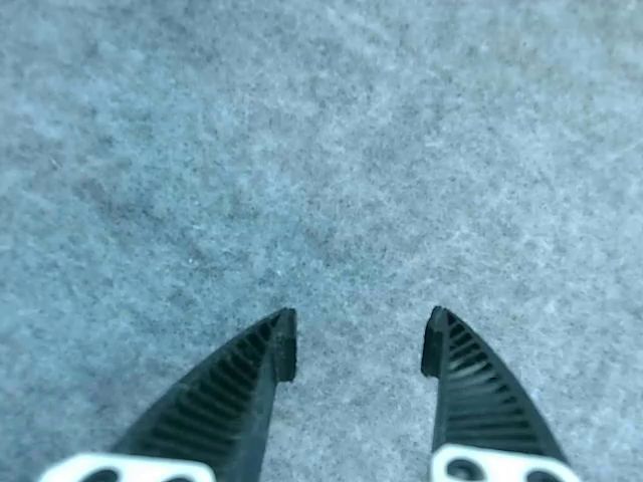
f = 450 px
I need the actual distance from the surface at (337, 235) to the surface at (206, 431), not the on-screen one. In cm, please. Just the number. 7
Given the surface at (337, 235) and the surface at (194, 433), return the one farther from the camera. surface at (337, 235)
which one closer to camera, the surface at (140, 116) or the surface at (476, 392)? surface at (476, 392)
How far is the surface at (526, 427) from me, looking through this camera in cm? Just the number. 8
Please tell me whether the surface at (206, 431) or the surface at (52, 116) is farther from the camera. surface at (52, 116)
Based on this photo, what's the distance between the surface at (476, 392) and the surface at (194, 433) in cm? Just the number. 6
